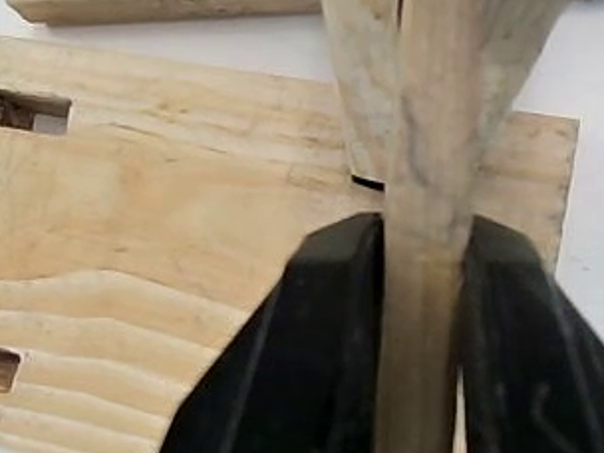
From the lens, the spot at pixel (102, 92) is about 17.6 cm away.
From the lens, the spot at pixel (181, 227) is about 16.7 cm away.
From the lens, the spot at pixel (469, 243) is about 8.1 cm away.
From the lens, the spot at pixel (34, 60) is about 18.3 cm away.
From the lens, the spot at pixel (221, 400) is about 6.7 cm away.
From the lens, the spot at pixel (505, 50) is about 9.2 cm away.
